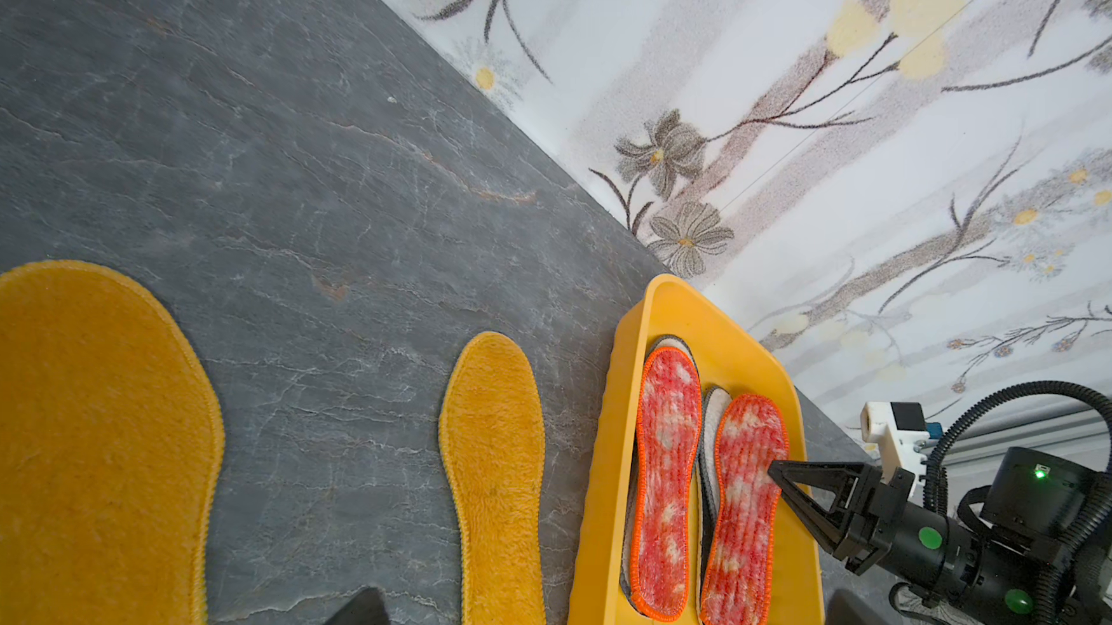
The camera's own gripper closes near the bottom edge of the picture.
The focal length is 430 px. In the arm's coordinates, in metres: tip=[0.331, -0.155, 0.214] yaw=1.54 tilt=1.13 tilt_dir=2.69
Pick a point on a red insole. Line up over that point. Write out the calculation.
Red insole: at (750, 442)
Spot straight below the gripper: (368, 616)
Gap right in the image: about 0.297 m
Gap up in the image: about 0.143 m
Image right, in the arm's axes = (cos(yaw), sin(yaw)) = (cos(1.54), sin(1.54)) = (0.031, 1.000)
Image up, in the arm's axes = (-sin(yaw), cos(yaw)) = (-1.000, 0.031)
Move = gap right * image right + gap up * image up = 0.297 * (0.031, 1.000) + 0.143 * (-1.000, 0.031) = (-0.134, 0.301) m
New position = tip + move = (0.331, -0.155) + (-0.134, 0.301) = (0.197, 0.146) m
Distance to move = sqrt((-0.134)^2 + 0.301^2) = 0.329 m
Lined up before moving (within 0.02 m)? 0.329 >= 0.02, so no
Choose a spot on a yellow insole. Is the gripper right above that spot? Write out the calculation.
Yellow insole: at (492, 431)
Spot straight below the gripper: (368, 616)
Gap right in the image: about 0.054 m
Gap up in the image: about 0.109 m
Image right, in the arm's axes = (cos(yaw), sin(yaw)) = (cos(1.54), sin(1.54)) = (0.031, 1.000)
Image up, in the arm's axes = (-sin(yaw), cos(yaw)) = (-1.000, 0.031)
Move = gap right * image right + gap up * image up = 0.054 * (0.031, 1.000) + 0.109 * (-1.000, 0.031) = (-0.107, 0.057) m
New position = tip + move = (0.331, -0.155) + (-0.107, 0.057) = (0.224, -0.098) m
Distance to move = sqrt((-0.107)^2 + 0.057^2) = 0.121 m
Lined up (within 0.02 m)? 0.121 >= 0.02, so no
